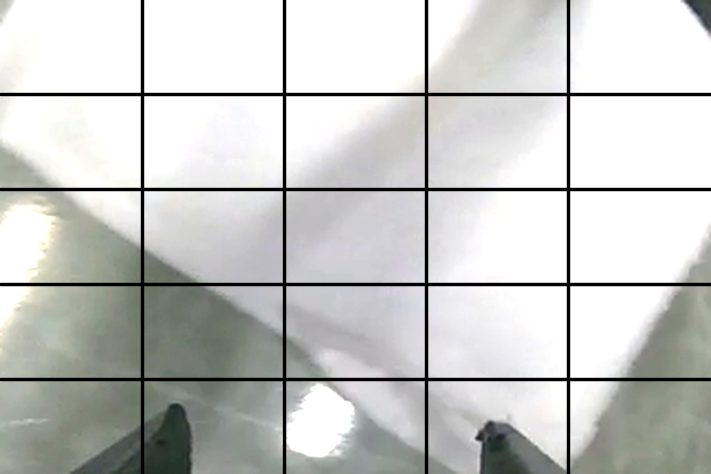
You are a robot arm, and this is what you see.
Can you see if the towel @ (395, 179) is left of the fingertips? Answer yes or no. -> No
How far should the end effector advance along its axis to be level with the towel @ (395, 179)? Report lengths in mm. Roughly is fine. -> 108
